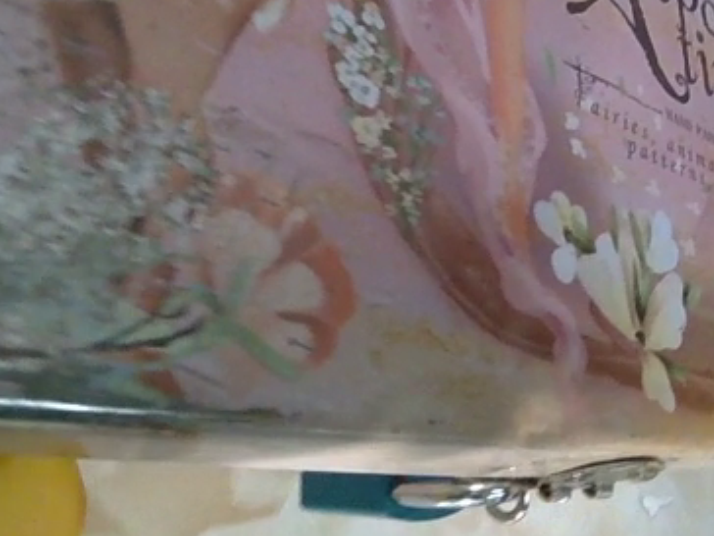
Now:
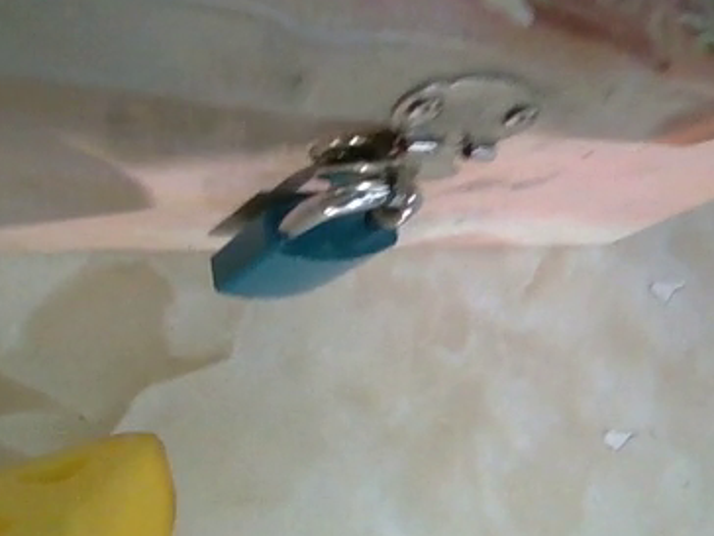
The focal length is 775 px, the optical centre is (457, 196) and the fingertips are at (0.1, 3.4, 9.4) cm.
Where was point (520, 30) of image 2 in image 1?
[667, 418]
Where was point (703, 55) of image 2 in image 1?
out of view
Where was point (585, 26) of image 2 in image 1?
[709, 402]
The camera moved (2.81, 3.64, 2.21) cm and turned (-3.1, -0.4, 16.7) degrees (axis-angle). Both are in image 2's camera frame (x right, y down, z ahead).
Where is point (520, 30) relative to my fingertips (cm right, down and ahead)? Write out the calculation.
In image 1: (667, 418)
Lens distortion: small
Without the rotation = (667, 418) rotated by (3.1, 0.4, -16.7) degrees = (719, 305)
Disparity in y = 305 − 30 = 275 px
Pixels from centre = 305 − 196 = 109 px
Depth = (focal length × move down − pixels from centre × move ahead) ÷ disparity = (775 × 3.64 − 109 × 2.21) ÷ 275 = (2821 − 240.89) ÷ 275 = 2580.11 ÷ 275 = 9.4 cm
Right of the camera = (x − centre x) × depth ÷ focal length = (520 − 457) × 9.4 ÷ 775 = 0.8 cm
Down from the camera = (y − centre y) × depth ÷ focal length = (30 − 196) × 9.4 ÷ 775 = -2.0 cm
Offset = (right, down, depth) − fingertips = (0.8, -2.0, 9.4) − (0.1, 3.4, 9.4) = (0.7, -5.4, 0.0) cm
Between the fingers? no
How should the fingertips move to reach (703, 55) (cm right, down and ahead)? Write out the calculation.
In image 1: out of view, so can't triangulate
Depth ≈ 12.2 cm
Right of the camera = (x − centre x) × depth ÷ focal length = (703 − 457) × 12.2 ÷ 775 = 3.9 cm
Down from the camera = (y − centre y) × depth ÷ focal length = (55 − 196) × 12.2 ÷ 775 = -2.2 cm
Offset = (right, down, depth) − fingertips = (3.9, -2.2, 12.2) − (0.1, 3.4, 9.4) = (3.8, -5.6, 2.8) cm
Between the fingers? no
